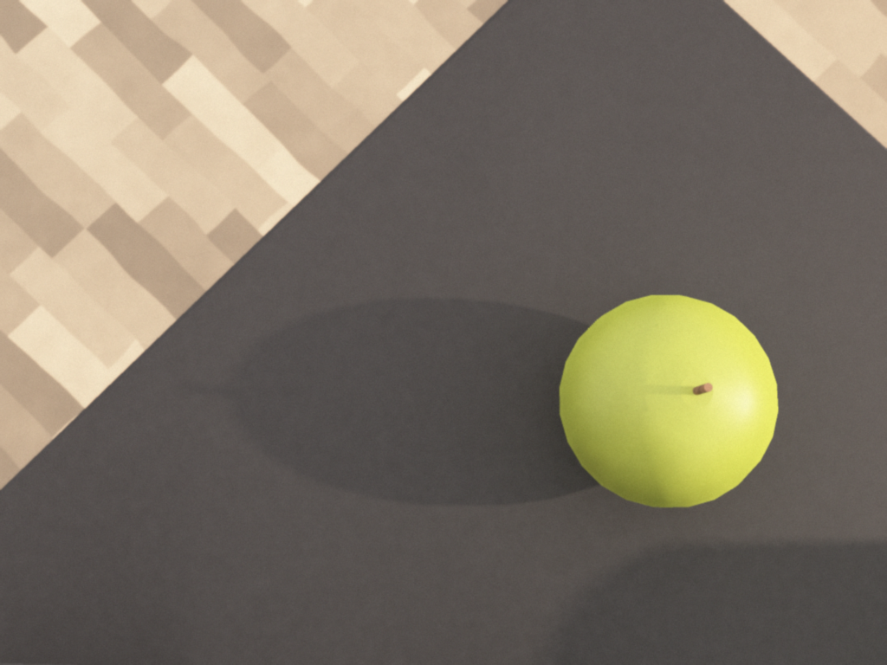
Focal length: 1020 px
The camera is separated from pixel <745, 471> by 30.0 centimetres.
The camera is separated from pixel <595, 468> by 30.5 centimetres.
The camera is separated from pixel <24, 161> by 114.4 centimetres.
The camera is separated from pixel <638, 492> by 30.0 centimetres.
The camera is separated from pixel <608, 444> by 29.5 centimetres.
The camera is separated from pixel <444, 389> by 34.3 centimetres.
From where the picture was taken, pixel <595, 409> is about 29.6 centimetres away.
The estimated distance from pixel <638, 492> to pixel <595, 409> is 2.8 centimetres.
